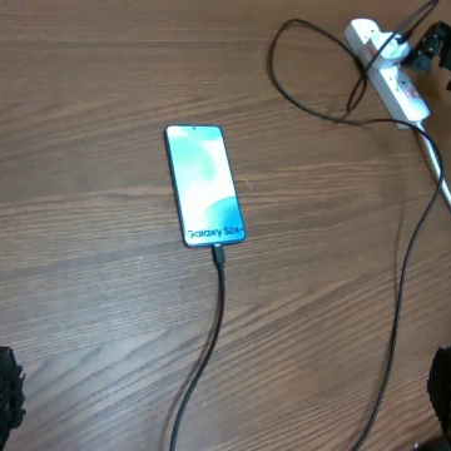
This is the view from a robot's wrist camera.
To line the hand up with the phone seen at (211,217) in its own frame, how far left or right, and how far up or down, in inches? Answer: 0.4 to the left; 5.0 down
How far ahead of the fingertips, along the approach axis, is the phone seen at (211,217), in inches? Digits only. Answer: 14.2
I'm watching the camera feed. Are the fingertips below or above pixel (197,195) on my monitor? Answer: Below
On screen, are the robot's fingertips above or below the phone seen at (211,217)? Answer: Below
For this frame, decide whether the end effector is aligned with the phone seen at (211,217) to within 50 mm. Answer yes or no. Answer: No
